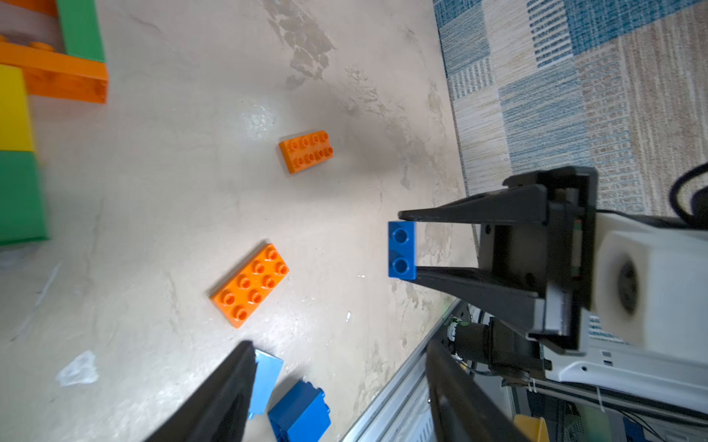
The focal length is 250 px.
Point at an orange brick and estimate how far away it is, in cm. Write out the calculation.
Pixel: (252, 284)
Edge pixels: (239, 270), (265, 298)
Size in pixels = sqrt((265 - 239)**2 + (298 - 270)**2) = 38 px
Physical size ~ 3.0 cm
Distance from the camera = focal length * physical size / size in pixels = 250 * 3.0 / 38 = 19.7 cm
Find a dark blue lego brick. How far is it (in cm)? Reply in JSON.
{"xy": [402, 229], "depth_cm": 15.4}
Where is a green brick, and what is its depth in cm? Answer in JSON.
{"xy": [82, 42], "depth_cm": 13.5}
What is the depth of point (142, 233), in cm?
16.8
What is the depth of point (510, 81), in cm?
60.8
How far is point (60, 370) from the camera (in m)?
0.136
